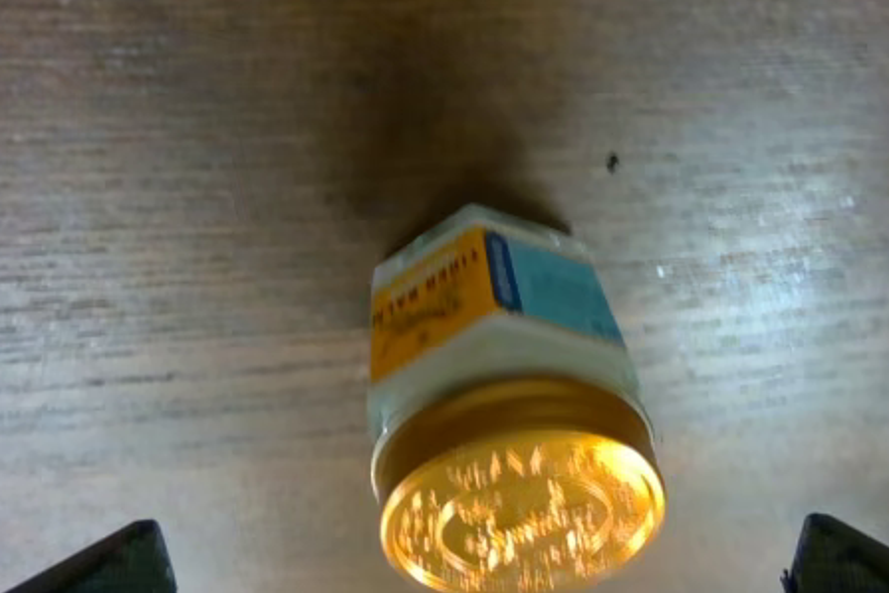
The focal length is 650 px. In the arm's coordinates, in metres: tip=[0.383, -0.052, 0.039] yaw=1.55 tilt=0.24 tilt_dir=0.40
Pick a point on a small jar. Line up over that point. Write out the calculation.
Small jar: pixel (514, 469)
Spot straight below the gripper: (481, 552)
Offset right in the picture ≈ 0.005 m
Offset up in the picture ≈ 0.023 m
Picture right, in the arm's axes = (cos(yaw), sin(yaw)) = (cos(1.55), sin(1.55)) = (0.021, 1.000)
Picture up, in the arm's axes = (-sin(yaw), cos(yaw)) = (-1.000, 0.021)
Move = offset right · picture right + offset up · picture up = 0.005 · (0.021, 1.000) + 0.023 · (-1.000, 0.021) = (-0.023, 0.005) m
New position = tip + move = (0.383, -0.052) + (-0.023, 0.005) = (0.360, -0.047) m
Distance to move = √((-0.023)² + 0.005²) = 0.024 m
Already lined up (within 0.02 m)? 0.024 ≥ 0.02, so no
